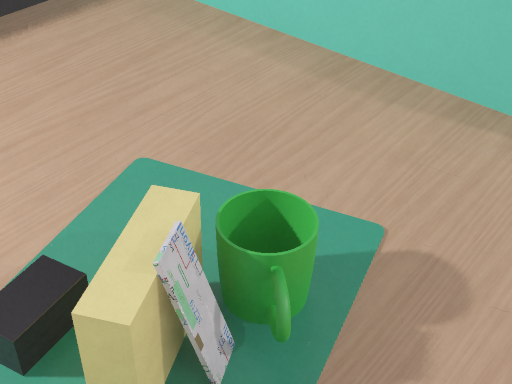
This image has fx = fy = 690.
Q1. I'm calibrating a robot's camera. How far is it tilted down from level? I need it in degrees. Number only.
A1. 38

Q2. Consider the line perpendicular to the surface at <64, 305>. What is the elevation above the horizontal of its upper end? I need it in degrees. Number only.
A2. 0

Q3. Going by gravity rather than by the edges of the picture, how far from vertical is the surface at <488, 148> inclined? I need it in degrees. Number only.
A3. 90

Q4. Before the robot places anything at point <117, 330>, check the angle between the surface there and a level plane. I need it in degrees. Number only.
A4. 90

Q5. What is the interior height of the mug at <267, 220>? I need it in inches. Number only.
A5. 2.7

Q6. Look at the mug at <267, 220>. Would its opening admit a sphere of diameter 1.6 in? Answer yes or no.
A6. yes

